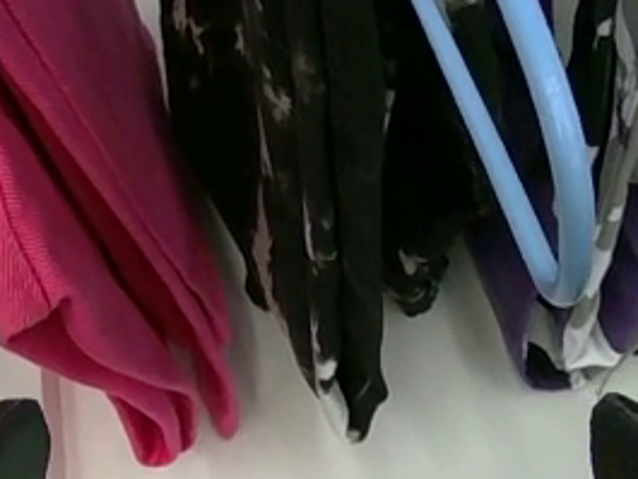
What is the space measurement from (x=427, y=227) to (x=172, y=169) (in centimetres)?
11.3

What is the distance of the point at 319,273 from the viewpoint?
0.972 feet

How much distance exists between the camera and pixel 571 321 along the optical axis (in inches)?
13.84

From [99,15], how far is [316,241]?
0.449 feet

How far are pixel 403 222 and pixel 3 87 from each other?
0.542ft

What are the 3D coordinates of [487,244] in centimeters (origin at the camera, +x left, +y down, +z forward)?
(-7.2, 0.2, 40.7)

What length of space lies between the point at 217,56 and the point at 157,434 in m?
0.16

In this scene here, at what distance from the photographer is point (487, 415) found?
0.40 meters

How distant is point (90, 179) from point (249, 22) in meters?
0.07

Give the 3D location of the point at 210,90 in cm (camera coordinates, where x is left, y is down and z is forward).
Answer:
(4.9, -6.6, 42.6)

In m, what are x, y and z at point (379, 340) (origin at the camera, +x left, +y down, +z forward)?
(-0.020, 0.034, 0.315)

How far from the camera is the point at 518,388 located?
15.98 inches

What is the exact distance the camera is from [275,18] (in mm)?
263

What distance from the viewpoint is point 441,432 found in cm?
40.1

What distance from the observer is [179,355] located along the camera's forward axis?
39.6cm

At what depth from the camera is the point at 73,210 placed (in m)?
0.30

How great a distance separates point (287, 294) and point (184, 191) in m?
0.10

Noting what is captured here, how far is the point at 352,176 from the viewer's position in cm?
26.7
